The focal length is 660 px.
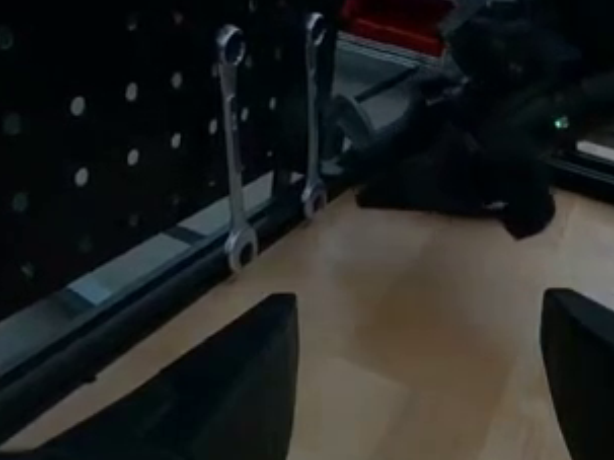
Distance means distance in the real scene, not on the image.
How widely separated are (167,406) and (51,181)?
23.0 centimetres

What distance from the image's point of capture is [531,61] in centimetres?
37.2

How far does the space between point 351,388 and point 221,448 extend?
267 millimetres

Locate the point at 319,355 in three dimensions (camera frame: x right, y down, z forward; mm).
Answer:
(7, 65, 346)

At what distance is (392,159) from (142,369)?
224 millimetres

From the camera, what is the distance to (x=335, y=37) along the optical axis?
18.08 inches

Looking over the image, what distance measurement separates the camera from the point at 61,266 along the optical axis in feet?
0.975

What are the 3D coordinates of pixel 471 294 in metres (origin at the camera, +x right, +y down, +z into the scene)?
(0.106, 0.042, 0.418)

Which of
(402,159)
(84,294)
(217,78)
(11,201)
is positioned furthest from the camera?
(402,159)

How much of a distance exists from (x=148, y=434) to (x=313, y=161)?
400 mm

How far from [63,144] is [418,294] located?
22.9cm

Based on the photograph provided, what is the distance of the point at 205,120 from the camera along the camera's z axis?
0.357 meters

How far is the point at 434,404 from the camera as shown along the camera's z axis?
1.062ft

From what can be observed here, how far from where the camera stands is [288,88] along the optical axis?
426mm

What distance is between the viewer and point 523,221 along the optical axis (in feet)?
1.168

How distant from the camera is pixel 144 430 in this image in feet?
0.209

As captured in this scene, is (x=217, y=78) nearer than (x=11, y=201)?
No

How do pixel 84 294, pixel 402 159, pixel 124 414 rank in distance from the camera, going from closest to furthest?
pixel 124 414 → pixel 84 294 → pixel 402 159

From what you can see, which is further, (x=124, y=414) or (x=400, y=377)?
(x=400, y=377)

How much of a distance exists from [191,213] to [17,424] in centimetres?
14.0

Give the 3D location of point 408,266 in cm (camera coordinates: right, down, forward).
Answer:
(6.9, 2.4, 43.9)

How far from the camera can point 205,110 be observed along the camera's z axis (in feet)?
1.162

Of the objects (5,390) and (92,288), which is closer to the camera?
(5,390)
